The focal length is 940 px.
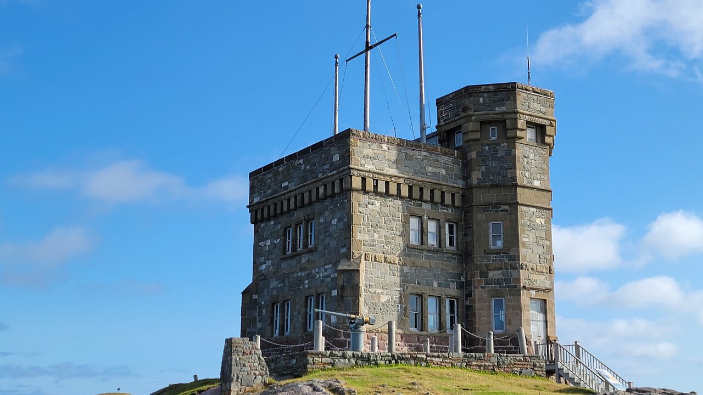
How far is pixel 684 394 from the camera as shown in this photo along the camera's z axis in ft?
102

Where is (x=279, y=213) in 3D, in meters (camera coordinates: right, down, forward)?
(-3.10, 0.70, 40.41)

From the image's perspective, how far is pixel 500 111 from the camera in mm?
38469

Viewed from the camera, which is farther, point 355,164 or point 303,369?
point 355,164

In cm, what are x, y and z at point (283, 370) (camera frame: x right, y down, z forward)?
(-222, 561, 3058)

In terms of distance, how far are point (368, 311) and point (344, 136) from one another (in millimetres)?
6845

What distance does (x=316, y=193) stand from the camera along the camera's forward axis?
37.9m

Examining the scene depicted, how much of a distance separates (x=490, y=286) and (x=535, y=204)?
12.9 feet

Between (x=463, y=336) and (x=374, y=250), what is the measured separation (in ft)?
16.6

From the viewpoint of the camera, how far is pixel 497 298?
37281mm

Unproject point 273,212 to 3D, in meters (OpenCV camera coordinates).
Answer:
(-3.39, 0.65, 40.75)

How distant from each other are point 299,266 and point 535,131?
11.3 meters

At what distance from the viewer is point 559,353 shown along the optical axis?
34.9 meters

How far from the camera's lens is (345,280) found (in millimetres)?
35156

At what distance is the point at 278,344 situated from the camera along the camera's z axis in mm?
37906

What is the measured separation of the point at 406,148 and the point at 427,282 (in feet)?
17.7

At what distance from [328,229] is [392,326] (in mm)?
6097

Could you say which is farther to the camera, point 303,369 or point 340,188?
point 340,188

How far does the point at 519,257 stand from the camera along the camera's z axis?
3734cm

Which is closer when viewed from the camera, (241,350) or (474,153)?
(241,350)

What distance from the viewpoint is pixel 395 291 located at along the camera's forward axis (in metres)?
36.2
